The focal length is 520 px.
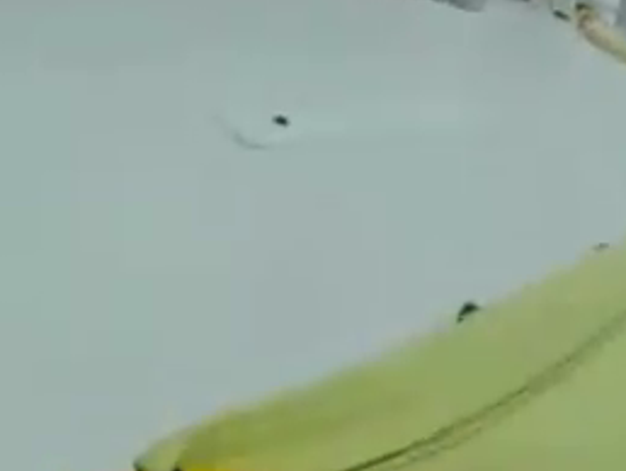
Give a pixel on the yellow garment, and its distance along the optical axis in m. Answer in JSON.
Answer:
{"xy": [542, 460], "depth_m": 0.138}

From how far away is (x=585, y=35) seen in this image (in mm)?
985

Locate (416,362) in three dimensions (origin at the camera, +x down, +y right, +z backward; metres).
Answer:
(0.040, 0.035, -0.162)

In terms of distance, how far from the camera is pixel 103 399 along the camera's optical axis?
138 mm

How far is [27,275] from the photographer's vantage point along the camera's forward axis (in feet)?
0.55

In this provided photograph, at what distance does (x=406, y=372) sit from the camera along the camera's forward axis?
0.519 feet

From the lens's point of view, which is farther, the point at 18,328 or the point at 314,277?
the point at 314,277

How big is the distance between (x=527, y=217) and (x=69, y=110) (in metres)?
0.27

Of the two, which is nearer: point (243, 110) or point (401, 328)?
point (401, 328)

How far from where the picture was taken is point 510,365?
168mm

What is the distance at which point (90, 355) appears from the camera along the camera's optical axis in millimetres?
149

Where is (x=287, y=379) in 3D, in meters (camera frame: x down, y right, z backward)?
(0.045, -0.007, -0.160)

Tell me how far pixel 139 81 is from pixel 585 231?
300 millimetres

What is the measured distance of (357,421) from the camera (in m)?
0.14

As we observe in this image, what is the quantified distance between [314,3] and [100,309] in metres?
0.55

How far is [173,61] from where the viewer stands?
35.9cm

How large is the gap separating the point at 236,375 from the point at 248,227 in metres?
0.08

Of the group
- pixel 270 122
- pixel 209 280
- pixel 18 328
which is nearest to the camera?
pixel 18 328
